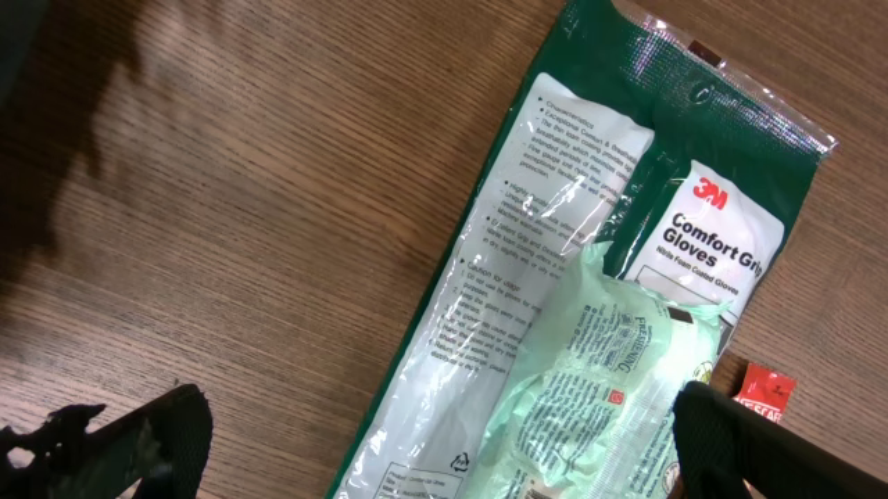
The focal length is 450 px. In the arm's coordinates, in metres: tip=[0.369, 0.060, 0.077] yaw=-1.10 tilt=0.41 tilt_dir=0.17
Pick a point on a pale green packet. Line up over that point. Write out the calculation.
Pale green packet: at (618, 345)
Going straight down, the gripper lands at: (416, 319)
Gap right in the image ≈ 0.065 m
Gap up in the image ≈ -0.002 m
Image right, in the arm's axes = (cos(yaw), sin(yaw)) = (cos(-1.10), sin(-1.10)) = (0.454, -0.891)
Image up, in the arm's axes = (-sin(yaw), cos(yaw)) = (0.891, 0.454)
Move = gap right * image right + gap up * image up = 0.065 * (0.454, -0.891) + (-0.002) * (0.891, 0.454) = (0.028, -0.059) m
Target = tip + move = (0.369, 0.060) + (0.028, -0.059) = (0.397, 0.001) m
Length of the move = sqrt(0.028^2 + (-0.059)^2) = 0.065 m
Lined up before moving (within 0.02 m)? 0.065 >= 0.02, so no
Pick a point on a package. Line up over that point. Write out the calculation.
Package: at (593, 133)
Going straight down, the gripper lands at: (416, 319)
Gap right in the image ≈ 0.069 m
Gap up in the image ≈ 0.075 m
Image right, in the arm's axes = (cos(yaw), sin(yaw)) = (cos(-1.10), sin(-1.10)) = (0.454, -0.891)
Image up, in the arm's axes = (-sin(yaw), cos(yaw)) = (0.891, 0.454)
Move = gap right * image right + gap up * image up = 0.069 * (0.454, -0.891) + 0.075 * (0.891, 0.454) = (0.098, -0.027) m
Target = tip + move = (0.369, 0.060) + (0.098, -0.027) = (0.467, 0.033) m
Length of the move = sqrt(0.098^2 + (-0.027)^2) = 0.102 m
Lined up before moving (within 0.02 m)? 0.102 >= 0.02, so no
